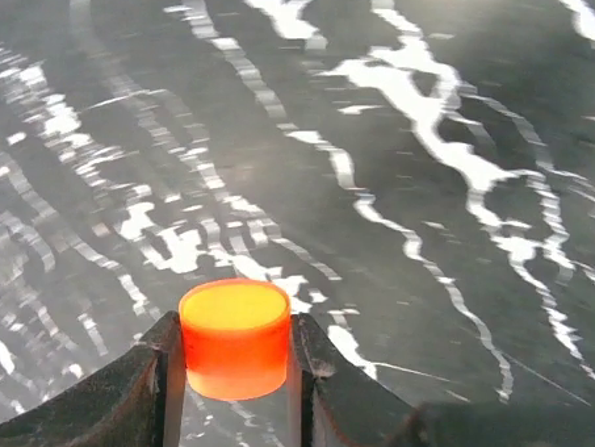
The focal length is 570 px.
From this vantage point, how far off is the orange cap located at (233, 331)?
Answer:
13.6 cm
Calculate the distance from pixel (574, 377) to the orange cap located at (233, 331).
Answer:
14.3 cm
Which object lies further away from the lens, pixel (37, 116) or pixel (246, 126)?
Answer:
pixel (37, 116)
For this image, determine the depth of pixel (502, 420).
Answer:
3.4 cm
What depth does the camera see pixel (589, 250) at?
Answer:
19.1 cm
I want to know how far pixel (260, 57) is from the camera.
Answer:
20.9 cm
